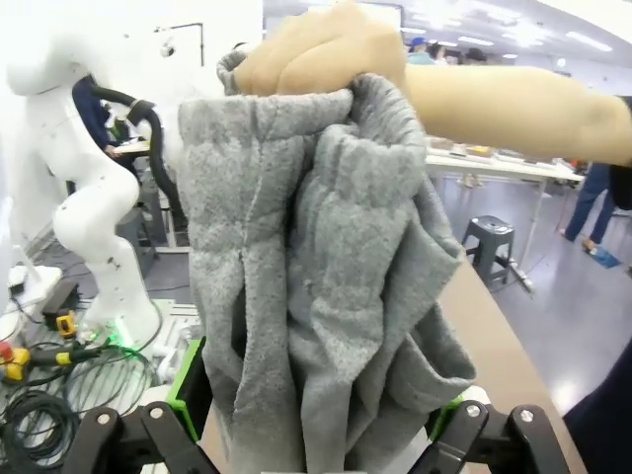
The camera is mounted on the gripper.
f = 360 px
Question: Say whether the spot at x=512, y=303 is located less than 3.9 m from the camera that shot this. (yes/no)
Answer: Yes

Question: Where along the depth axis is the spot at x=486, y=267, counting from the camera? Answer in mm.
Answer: 2104 mm

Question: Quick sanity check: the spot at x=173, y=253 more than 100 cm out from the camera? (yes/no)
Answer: Yes

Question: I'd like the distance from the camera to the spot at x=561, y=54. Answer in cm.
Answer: 436.0 cm

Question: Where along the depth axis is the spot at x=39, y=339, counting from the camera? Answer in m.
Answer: 0.708 m

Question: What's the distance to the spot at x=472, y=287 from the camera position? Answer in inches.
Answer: 29.9 in

